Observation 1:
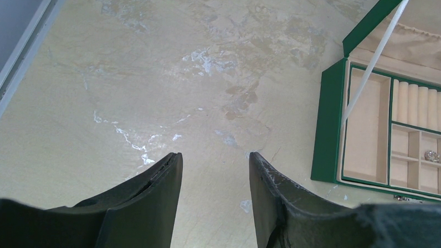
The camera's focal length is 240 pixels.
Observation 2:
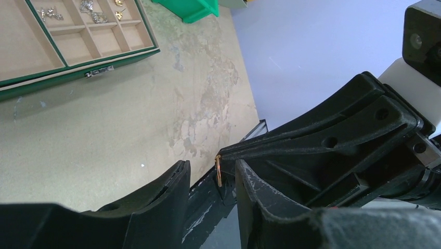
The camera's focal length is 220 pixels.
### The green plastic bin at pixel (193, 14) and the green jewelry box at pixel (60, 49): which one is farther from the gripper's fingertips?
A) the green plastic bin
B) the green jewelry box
A

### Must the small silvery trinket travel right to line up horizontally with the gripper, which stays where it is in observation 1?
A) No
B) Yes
A

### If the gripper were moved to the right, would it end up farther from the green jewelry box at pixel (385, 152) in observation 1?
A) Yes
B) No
B

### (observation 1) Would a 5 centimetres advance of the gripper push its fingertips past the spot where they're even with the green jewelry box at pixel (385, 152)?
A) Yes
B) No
B

